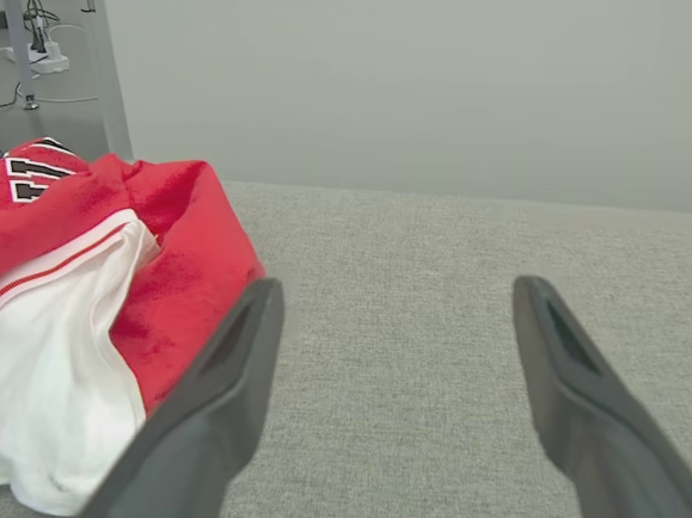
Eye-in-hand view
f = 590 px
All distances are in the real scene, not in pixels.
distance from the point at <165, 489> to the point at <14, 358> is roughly 21.8 cm
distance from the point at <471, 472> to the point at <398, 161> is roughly 49.9 cm
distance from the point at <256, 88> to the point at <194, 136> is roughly 10.5 cm
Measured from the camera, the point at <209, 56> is 65.4 cm away.
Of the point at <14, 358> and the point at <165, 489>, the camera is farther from the point at <14, 358>.
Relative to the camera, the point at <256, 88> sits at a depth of 66.9 cm.
